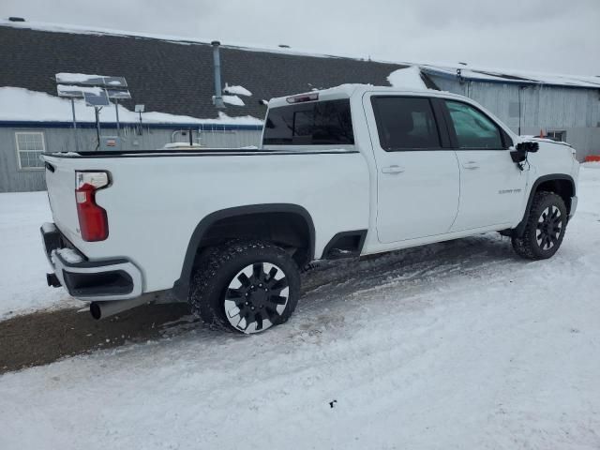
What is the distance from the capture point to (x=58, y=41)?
21375 millimetres

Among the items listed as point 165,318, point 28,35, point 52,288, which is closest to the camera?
point 165,318

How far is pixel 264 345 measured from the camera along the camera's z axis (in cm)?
360

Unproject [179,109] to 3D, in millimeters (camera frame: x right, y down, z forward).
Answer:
(-5349, -5141, 20125)

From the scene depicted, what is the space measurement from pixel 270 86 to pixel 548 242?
2026 centimetres

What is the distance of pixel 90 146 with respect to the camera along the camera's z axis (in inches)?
703

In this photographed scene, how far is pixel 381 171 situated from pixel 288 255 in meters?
1.15

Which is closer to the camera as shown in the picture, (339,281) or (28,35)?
(339,281)

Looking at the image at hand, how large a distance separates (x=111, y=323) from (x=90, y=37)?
2306 cm

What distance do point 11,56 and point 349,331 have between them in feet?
70.3

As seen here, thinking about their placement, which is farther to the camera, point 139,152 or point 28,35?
point 28,35

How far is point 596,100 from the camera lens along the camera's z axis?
30500mm

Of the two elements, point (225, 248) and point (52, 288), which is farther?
point (52, 288)

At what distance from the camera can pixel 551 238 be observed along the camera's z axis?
5711mm

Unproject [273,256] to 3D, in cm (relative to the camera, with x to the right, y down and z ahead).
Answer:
(-22, 26, 372)

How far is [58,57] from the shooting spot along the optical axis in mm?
20234

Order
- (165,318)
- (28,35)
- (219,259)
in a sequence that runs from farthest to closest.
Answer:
(28,35)
(165,318)
(219,259)

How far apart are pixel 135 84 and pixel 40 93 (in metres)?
4.01

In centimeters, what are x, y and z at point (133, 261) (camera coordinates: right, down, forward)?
(-115, 25, 313)

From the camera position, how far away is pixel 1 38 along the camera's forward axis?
66.0 ft

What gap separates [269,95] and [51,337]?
68.1 ft

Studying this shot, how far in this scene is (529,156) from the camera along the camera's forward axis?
534 centimetres

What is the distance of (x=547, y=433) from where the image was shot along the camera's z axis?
2479 millimetres
